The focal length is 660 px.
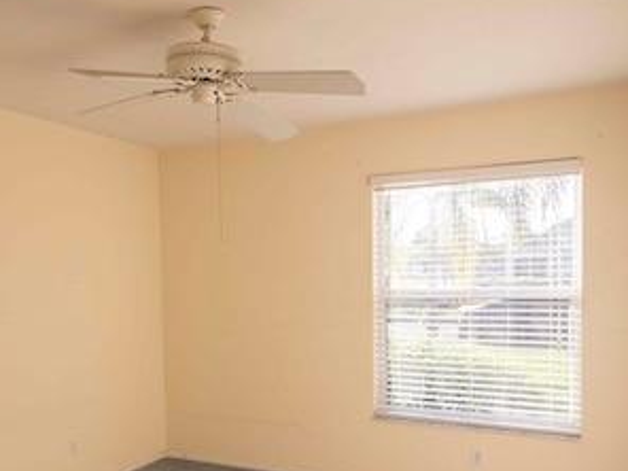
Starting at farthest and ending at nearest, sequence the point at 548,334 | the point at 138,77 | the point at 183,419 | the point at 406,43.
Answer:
1. the point at 183,419
2. the point at 548,334
3. the point at 406,43
4. the point at 138,77

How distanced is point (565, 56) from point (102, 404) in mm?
3366

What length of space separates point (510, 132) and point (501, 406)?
5.27 ft

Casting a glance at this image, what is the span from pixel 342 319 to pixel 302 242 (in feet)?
1.94

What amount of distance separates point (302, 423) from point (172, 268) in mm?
1530

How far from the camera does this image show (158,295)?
4971 millimetres

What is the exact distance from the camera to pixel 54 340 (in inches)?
154

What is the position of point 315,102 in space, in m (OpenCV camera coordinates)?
(-0.02, -0.73, 3.87)

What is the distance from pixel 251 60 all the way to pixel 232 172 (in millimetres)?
1835

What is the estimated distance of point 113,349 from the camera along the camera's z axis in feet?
14.6

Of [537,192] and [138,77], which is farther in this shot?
[537,192]

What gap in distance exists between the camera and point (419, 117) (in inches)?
168

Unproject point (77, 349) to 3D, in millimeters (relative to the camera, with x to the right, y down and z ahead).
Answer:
(-1554, 739, 4099)

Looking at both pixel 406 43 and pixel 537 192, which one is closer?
pixel 406 43

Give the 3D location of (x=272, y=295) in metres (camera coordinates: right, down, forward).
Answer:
(-0.31, 0.43, 4.64)

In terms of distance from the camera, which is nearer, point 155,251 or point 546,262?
point 546,262

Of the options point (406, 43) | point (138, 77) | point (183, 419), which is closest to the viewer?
point (138, 77)

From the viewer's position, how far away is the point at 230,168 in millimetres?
4798

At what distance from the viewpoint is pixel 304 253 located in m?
4.56

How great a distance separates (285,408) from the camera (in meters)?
4.57

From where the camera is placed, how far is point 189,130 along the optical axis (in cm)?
441

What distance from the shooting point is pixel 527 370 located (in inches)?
159

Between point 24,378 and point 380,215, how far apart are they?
2452mm
